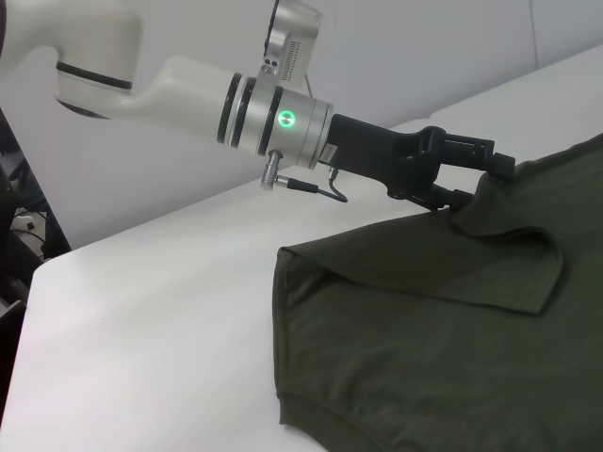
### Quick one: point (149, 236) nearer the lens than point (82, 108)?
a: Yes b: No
b

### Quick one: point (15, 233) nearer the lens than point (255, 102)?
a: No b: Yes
a

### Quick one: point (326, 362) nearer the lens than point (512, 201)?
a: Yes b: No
a

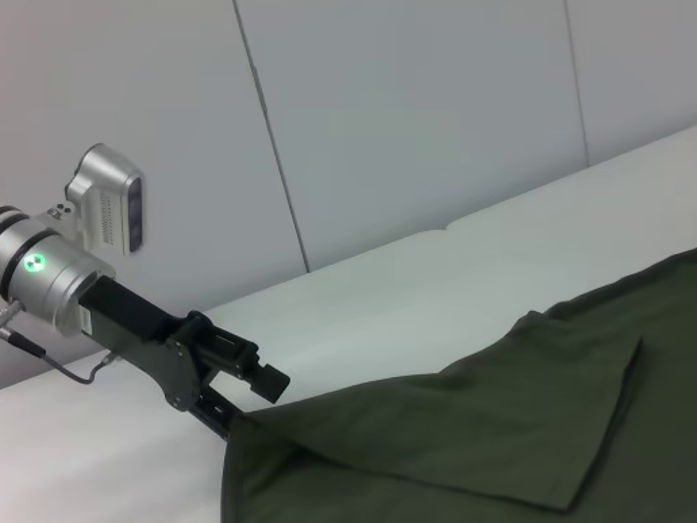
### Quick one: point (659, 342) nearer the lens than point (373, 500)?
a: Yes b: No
b

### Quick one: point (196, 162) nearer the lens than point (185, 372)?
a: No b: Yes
a

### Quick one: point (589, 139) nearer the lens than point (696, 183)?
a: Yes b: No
b

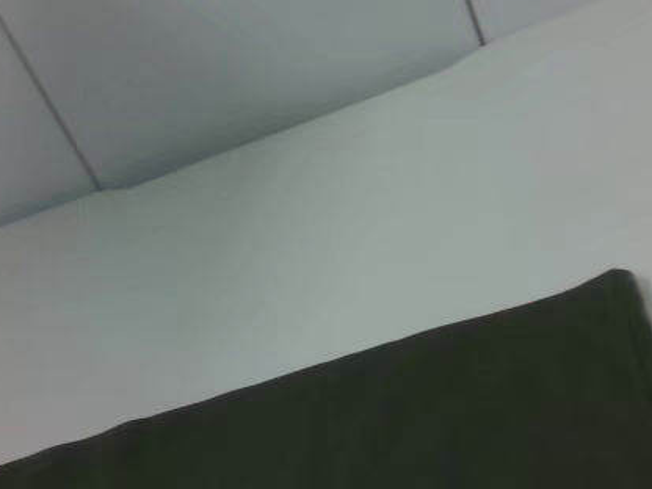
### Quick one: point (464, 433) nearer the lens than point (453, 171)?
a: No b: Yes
b

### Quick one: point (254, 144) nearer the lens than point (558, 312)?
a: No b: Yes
a

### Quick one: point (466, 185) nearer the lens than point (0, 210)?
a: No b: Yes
b

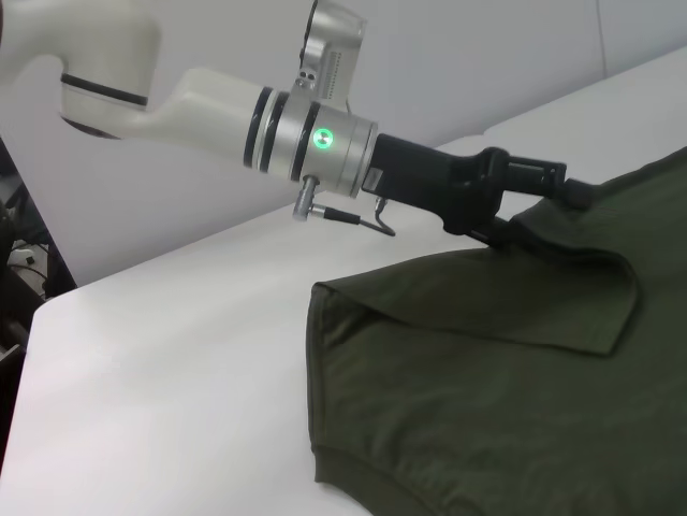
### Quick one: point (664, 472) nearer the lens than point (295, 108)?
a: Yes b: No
a

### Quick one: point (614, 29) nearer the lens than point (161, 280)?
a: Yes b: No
b

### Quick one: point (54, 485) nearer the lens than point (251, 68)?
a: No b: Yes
b

